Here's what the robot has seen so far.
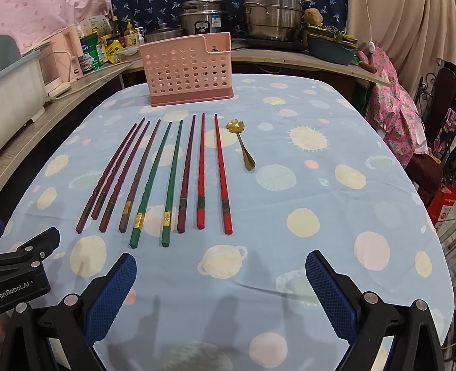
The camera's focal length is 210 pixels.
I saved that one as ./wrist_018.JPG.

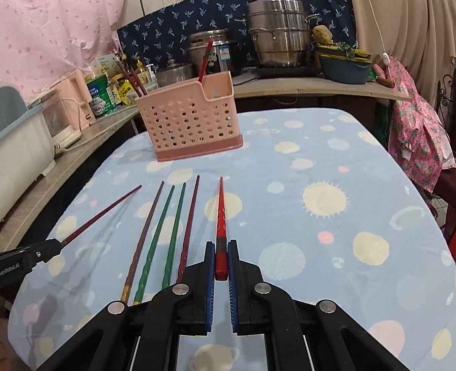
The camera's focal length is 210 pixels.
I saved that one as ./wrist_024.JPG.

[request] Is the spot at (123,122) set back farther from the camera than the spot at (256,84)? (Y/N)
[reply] N
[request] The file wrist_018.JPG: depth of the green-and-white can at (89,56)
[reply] 0.644 meters
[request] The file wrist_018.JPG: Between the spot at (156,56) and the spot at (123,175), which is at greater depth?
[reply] the spot at (156,56)
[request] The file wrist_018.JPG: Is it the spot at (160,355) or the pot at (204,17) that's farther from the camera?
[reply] the pot at (204,17)
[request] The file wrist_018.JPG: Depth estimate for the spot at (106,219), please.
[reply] 0.209 meters
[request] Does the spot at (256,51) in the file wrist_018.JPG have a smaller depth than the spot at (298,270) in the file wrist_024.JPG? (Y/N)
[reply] N
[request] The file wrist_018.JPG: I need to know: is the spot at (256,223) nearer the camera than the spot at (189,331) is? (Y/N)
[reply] N
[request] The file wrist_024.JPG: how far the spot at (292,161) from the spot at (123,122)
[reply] 0.542 meters
